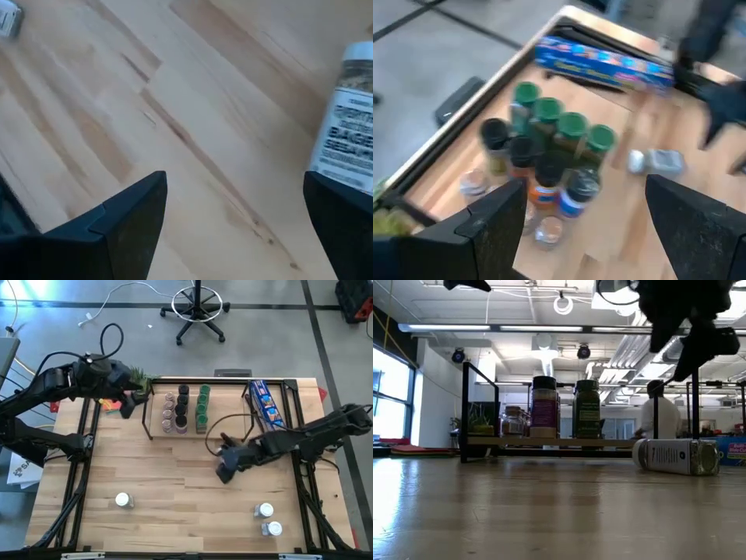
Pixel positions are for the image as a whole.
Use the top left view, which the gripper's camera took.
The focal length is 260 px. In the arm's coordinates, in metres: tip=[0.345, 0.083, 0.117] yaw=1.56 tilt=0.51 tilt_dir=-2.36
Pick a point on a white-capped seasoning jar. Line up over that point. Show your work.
White-capped seasoning jar: at (367, 120)
Spot straight below the gripper: (277, 156)
Offset right in the image ~ 0.062 m
Offset up in the image ~ 0.030 m
Image right, in the arm's axes = (cos(yaw), sin(yaw)) = (cos(1.56), sin(1.56)) = (0.011, 1.000)
Image up, in the arm's axes = (-sin(yaw), cos(yaw)) = (-1.000, 0.011)
Move = offset right * image right + offset up * image up = 0.062 * (0.011, 1.000) + 0.030 * (-1.000, 0.011) = (-0.029, 0.062) m
Goal = tip + move = (0.345, 0.083) + (-0.029, 0.062) = (0.316, 0.145) m
Length of the move = sqrt((-0.029)**2 + 0.062**2) = 0.068 m
Lined up before the move (within 0.02 m)? 0.068 >= 0.02, so no
